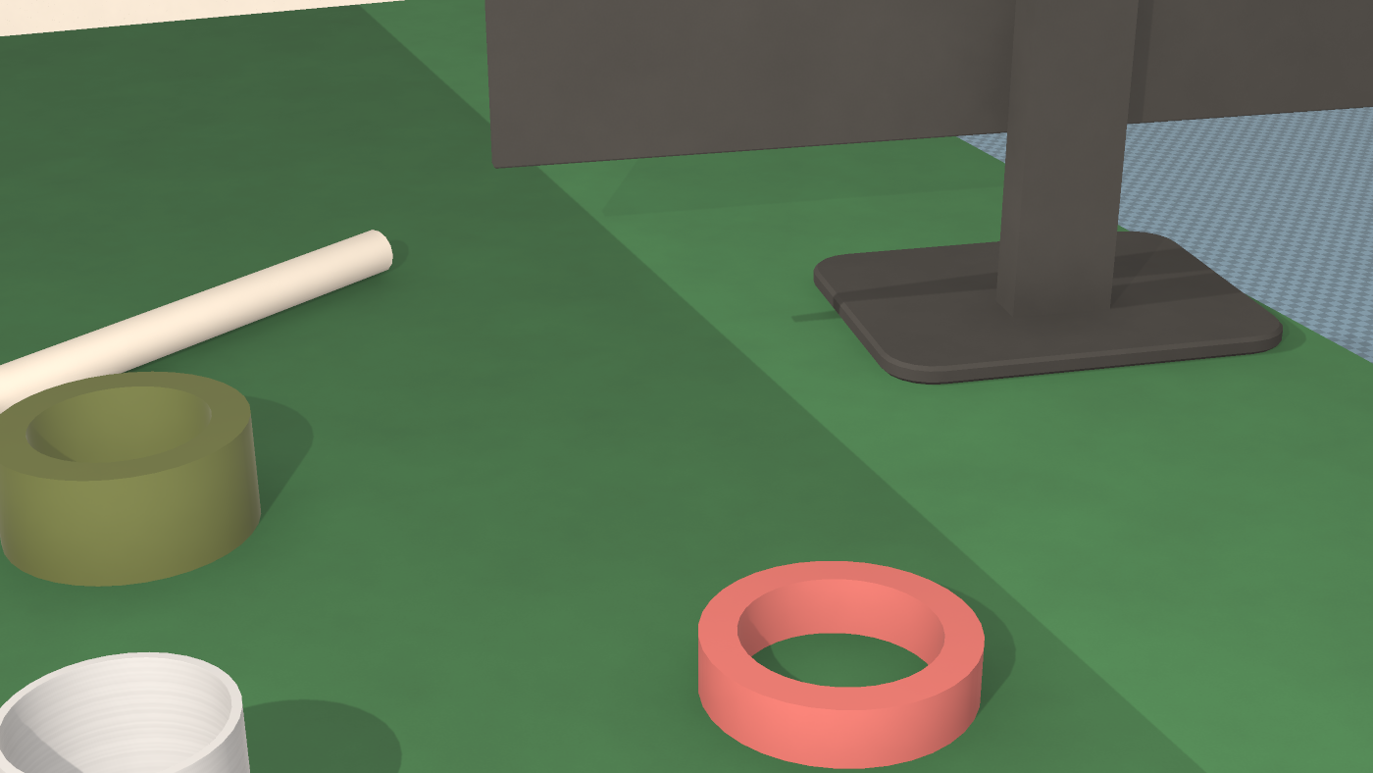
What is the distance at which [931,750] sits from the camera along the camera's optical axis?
0.68m

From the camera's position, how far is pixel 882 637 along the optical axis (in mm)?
753

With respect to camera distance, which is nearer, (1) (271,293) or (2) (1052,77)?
(2) (1052,77)

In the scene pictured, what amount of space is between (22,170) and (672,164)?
1.425ft

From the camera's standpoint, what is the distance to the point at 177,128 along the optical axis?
1389mm

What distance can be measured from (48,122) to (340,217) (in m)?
0.32

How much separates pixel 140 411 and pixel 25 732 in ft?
1.01

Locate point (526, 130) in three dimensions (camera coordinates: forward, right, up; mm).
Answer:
(957, -79, 126)

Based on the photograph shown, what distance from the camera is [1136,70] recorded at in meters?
1.02

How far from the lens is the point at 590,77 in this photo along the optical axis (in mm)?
953

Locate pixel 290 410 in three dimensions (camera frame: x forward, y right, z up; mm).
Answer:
(948, -193, -12)

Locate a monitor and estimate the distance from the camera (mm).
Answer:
[945, 87], 997 mm

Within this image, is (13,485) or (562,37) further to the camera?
(562,37)

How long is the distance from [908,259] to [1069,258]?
0.378ft

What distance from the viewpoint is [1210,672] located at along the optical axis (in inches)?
28.80

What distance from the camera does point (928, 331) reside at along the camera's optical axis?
1.01 metres

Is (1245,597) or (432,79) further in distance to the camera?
(432,79)

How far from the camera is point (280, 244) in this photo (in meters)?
1.17
